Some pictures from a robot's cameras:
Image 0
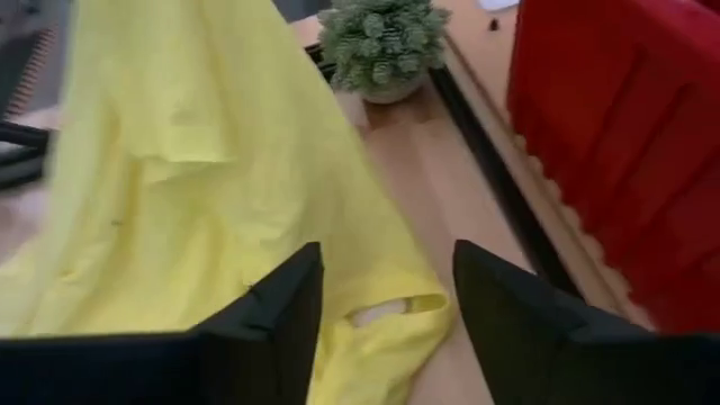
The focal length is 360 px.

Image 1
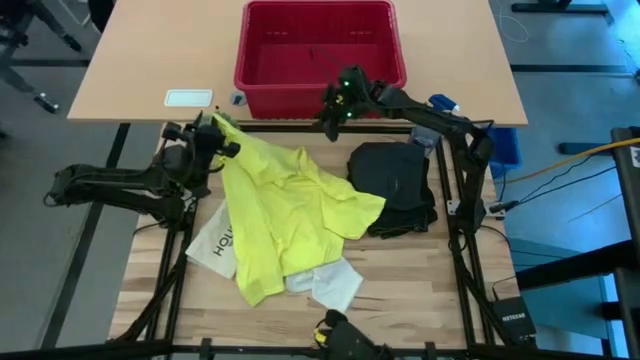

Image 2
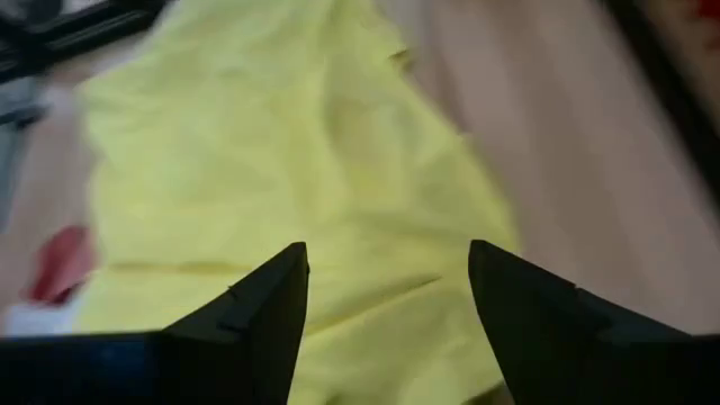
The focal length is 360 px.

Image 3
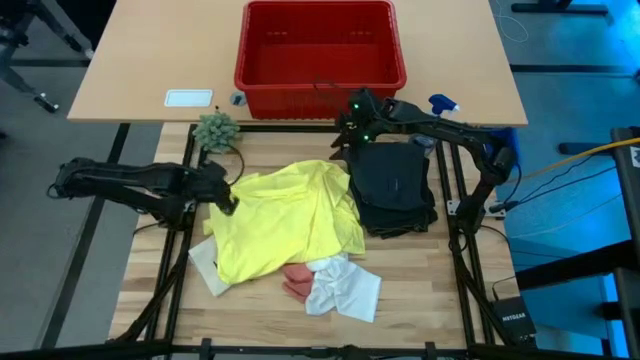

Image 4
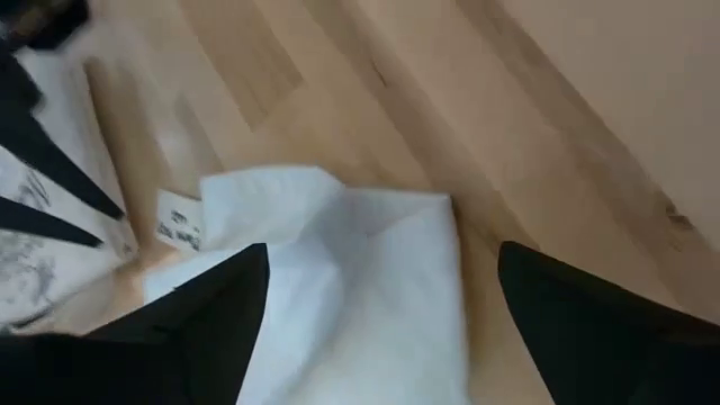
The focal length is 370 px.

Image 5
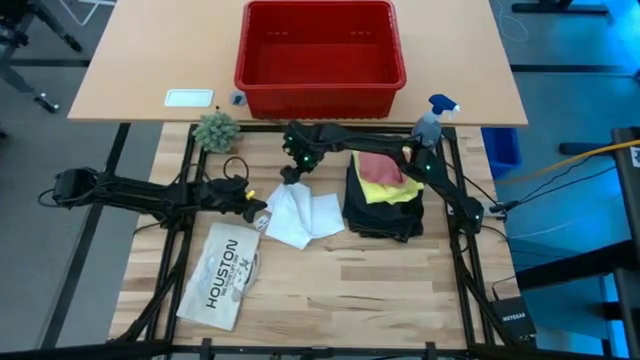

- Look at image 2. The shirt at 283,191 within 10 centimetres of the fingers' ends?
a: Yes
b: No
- b: No
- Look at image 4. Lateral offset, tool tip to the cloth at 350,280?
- Left by 1.4 centimetres
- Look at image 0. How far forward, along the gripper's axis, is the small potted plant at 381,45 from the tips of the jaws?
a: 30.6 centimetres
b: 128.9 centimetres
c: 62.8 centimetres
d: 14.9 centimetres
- a: 30.6 centimetres
